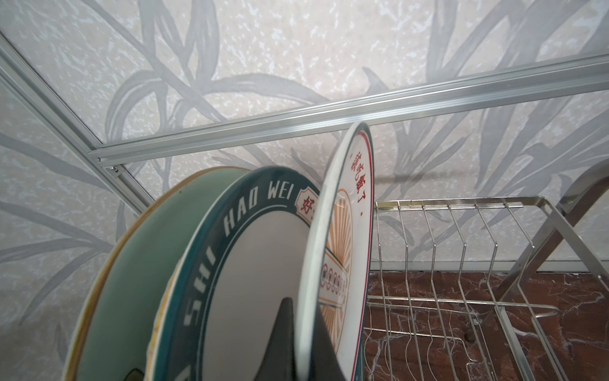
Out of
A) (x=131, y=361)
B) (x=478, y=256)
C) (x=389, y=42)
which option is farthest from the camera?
(x=478, y=256)

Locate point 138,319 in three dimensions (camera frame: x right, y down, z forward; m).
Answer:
(-0.072, 0.053, 0.093)

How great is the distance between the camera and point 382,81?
0.290m

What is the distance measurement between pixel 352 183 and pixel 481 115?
0.895ft

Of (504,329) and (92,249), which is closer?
(504,329)

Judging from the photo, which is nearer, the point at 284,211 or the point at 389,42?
the point at 284,211

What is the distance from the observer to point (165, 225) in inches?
4.23

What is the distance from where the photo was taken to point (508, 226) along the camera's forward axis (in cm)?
42.9

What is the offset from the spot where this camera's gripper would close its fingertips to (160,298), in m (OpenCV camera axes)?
(-0.067, -0.002, 0.007)

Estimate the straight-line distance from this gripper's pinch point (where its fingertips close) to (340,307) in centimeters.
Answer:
8.1

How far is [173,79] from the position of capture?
323 millimetres

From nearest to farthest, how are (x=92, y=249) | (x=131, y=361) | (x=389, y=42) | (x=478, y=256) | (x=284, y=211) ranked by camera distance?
1. (x=131, y=361)
2. (x=284, y=211)
3. (x=389, y=42)
4. (x=92, y=249)
5. (x=478, y=256)

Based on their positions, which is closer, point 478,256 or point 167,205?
point 167,205

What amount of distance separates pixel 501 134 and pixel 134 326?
448 millimetres

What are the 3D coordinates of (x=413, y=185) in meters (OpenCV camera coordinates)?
(0.204, -0.007, 0.396)

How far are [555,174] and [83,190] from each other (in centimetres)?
83.5

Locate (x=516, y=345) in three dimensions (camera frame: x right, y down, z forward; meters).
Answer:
(0.266, 0.180, 0.265)

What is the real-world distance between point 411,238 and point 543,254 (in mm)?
277

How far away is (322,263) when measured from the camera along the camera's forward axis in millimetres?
67

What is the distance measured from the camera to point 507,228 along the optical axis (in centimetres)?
43.2

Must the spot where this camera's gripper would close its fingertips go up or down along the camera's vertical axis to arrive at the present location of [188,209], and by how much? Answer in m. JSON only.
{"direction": "up", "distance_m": 0.041}

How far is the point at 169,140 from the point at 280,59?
233mm

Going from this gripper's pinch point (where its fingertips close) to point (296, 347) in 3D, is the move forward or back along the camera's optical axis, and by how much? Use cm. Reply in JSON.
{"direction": "back", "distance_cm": 2.9}

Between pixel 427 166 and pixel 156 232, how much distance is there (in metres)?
0.392

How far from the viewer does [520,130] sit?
12.16 inches

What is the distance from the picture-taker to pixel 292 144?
1.223 ft

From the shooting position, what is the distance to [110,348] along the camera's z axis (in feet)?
0.275
